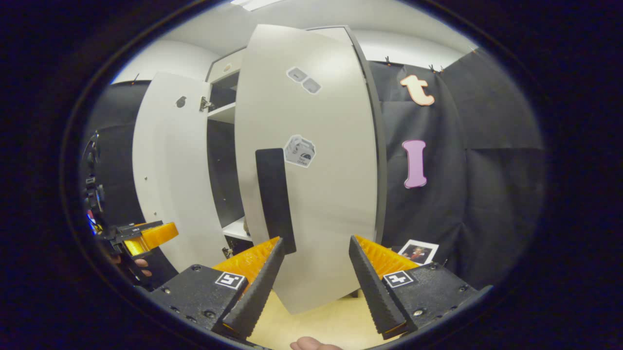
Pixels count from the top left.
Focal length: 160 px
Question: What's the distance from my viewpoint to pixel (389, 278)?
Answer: roughly 0.064m

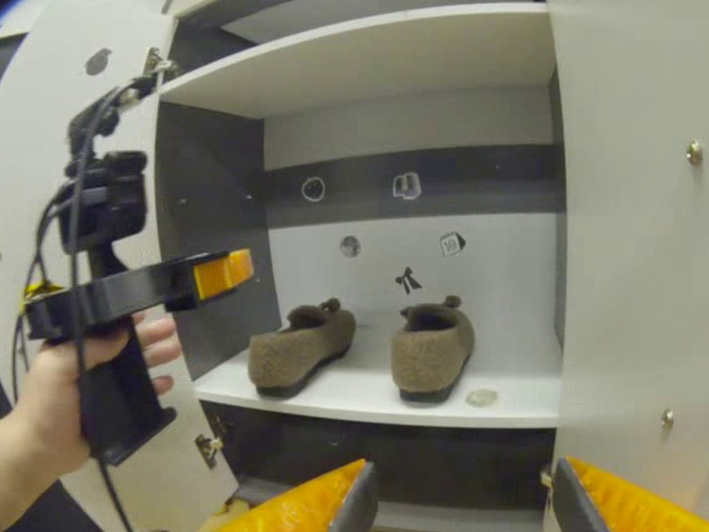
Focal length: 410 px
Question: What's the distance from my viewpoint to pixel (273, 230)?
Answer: roughly 0.725m

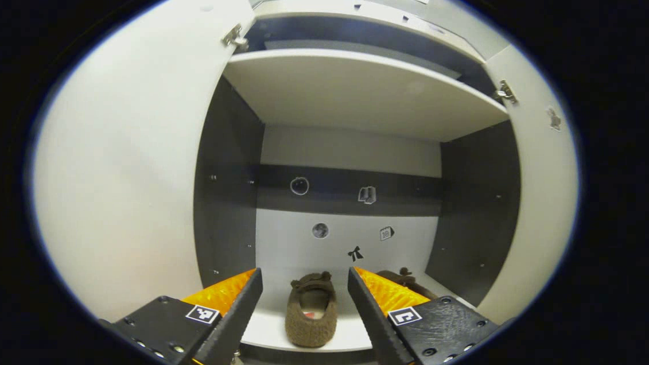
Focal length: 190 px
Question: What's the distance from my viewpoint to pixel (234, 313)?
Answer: roughly 0.068m

